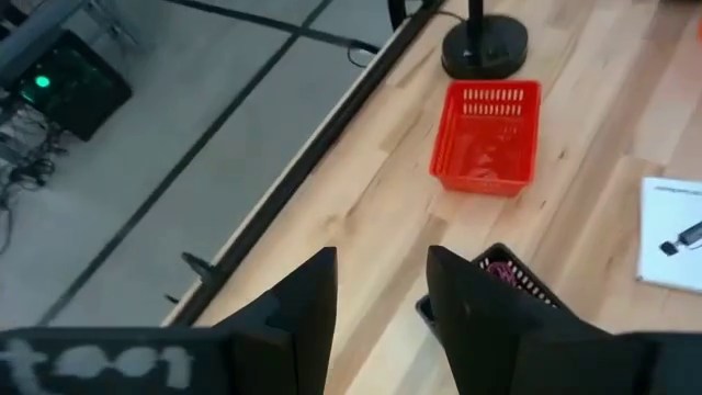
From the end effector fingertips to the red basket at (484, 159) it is 41 cm.
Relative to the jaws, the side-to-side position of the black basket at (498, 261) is 14 cm right.
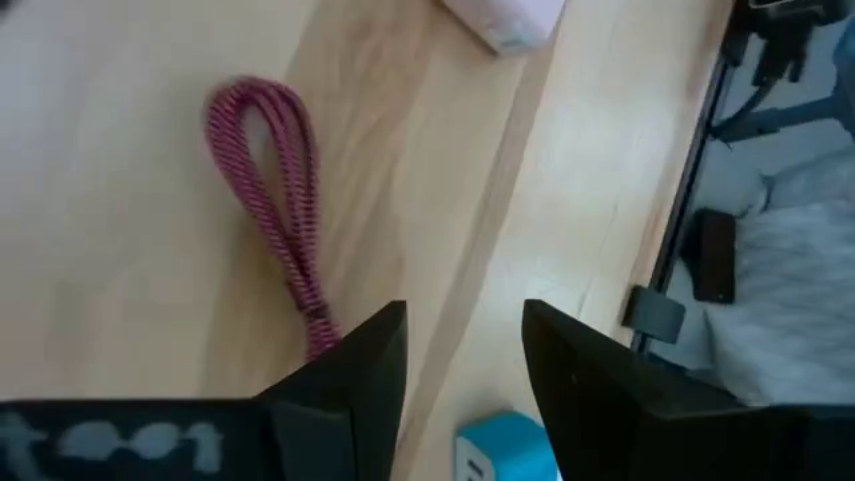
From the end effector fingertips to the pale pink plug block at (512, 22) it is 12 cm.
